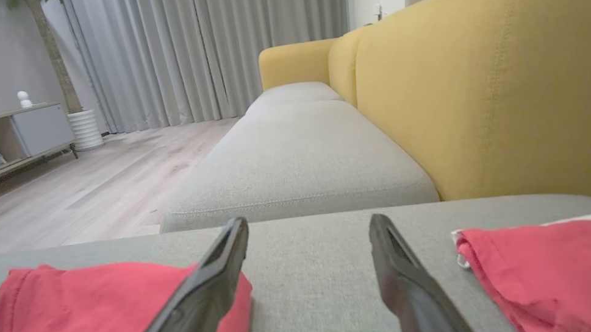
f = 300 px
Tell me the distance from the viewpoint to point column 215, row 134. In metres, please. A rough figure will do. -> about 2.91 m
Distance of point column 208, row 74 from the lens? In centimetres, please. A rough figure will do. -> about 357 cm
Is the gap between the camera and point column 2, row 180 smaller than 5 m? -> yes
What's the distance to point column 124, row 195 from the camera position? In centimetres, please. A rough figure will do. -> about 167 cm
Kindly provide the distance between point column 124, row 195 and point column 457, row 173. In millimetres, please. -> about 1685 mm
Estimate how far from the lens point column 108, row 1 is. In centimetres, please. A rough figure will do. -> about 334 cm
